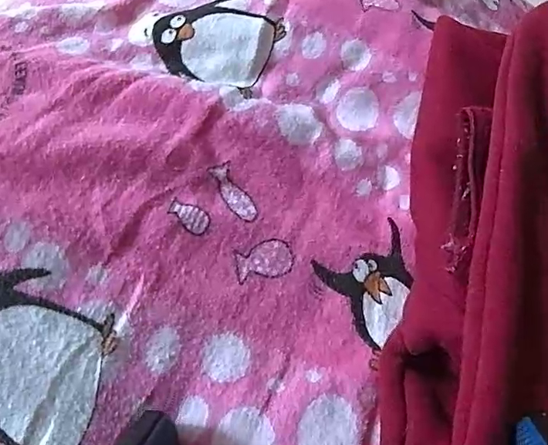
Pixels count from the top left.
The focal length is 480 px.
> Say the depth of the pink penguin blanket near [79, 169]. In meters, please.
0.136
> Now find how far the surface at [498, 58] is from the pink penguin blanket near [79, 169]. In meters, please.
0.165
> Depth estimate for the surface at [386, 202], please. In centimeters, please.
17.9
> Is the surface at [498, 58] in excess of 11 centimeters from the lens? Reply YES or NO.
YES
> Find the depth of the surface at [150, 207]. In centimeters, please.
14.1
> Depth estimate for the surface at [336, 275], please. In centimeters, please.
15.5
